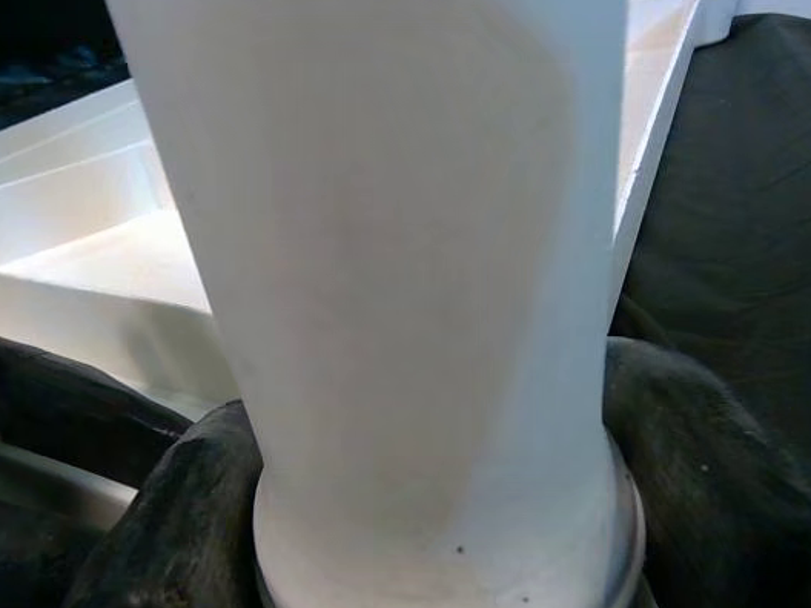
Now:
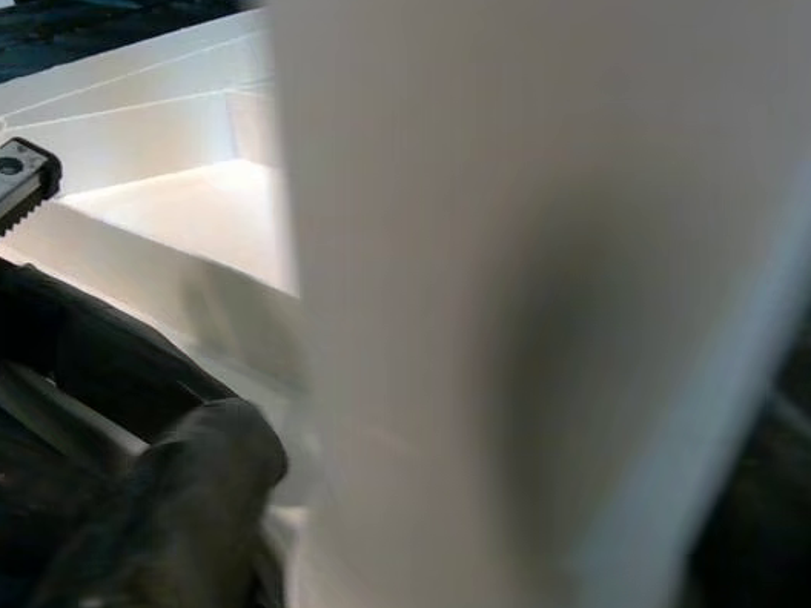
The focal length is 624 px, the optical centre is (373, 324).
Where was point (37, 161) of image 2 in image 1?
out of view
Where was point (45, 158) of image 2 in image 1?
out of view
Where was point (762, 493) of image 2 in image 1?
on the gripper
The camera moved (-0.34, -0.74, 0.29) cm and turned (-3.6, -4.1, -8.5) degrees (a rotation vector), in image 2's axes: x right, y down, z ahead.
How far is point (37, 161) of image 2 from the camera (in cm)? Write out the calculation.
Match in image 1: out of view, so can't triangulate
Depth by eye ≈ 13.3 cm
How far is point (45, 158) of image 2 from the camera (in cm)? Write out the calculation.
Match in image 1: out of view, so can't triangulate
Depth by eye ≈ 13.5 cm
